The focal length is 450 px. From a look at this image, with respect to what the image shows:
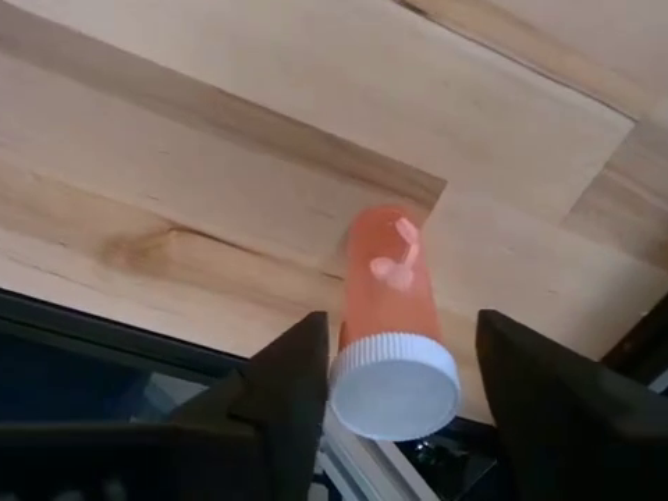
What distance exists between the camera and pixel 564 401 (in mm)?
66

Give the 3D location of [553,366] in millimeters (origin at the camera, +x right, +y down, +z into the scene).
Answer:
(36, 19, 72)

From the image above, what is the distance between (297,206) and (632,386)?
0.097 metres

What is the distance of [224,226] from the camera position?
14.3 cm

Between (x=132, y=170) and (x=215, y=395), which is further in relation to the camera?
(x=132, y=170)

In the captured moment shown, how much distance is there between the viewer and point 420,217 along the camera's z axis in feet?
0.446

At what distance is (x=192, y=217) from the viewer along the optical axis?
0.466 ft

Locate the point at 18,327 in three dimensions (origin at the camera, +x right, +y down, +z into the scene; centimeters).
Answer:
(-11.3, 2.8, 17.0)

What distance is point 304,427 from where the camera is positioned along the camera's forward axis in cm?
7.9

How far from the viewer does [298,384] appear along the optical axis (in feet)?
0.242

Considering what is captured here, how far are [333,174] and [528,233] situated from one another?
62 mm

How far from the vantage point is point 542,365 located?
7.3 cm

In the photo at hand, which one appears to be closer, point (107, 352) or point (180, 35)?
point (180, 35)

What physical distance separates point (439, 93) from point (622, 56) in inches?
1.79

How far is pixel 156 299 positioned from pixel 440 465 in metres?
0.146

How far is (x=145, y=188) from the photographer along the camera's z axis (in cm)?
13.7

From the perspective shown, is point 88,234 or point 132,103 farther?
point 88,234
